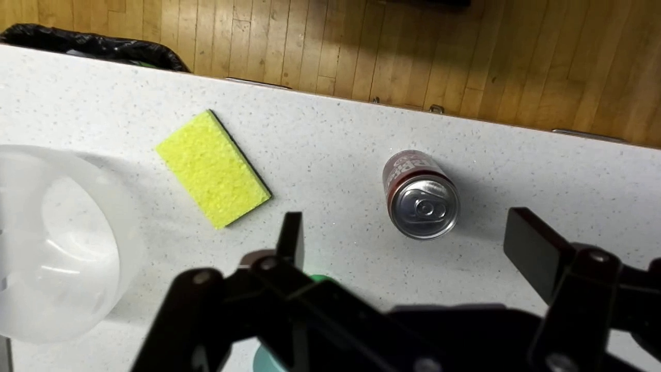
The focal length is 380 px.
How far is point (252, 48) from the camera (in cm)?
119.8
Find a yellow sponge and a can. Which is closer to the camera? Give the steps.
Yellow sponge: at (200, 154), depth ~ 39.1 cm
Can: at (419, 187), depth ~ 29.1 cm
Compare the depths: 29.1 < 39.1
Closer to the camera: can
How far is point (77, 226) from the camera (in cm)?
44.1
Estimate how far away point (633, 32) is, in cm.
109.9
